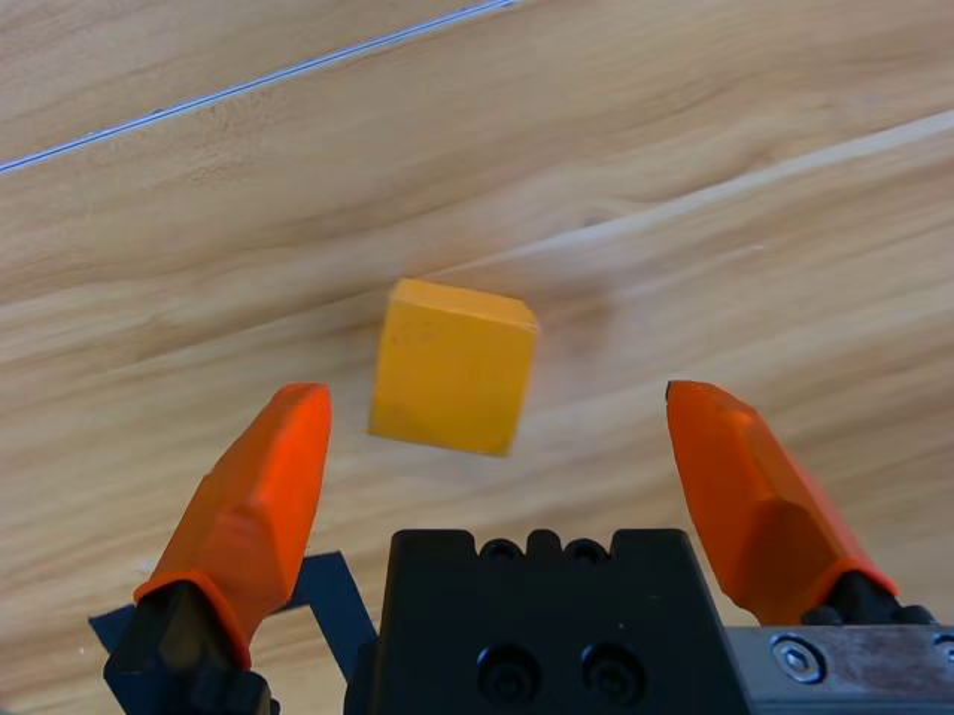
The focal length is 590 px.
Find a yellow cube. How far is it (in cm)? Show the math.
Pixel: (455, 356)
Edge pixels: (379, 354), (526, 382)
Size in pixels = √((526 − 379)² + (382 − 354)²) = 150 px
Actual size ≈ 3.9 cm
Depth = focal length × actual size ÷ size in pixels = 590 × 3.9 ÷ 150 = 15.3 cm
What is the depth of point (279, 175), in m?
0.174
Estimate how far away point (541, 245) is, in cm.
18.3
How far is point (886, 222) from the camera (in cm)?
18.4
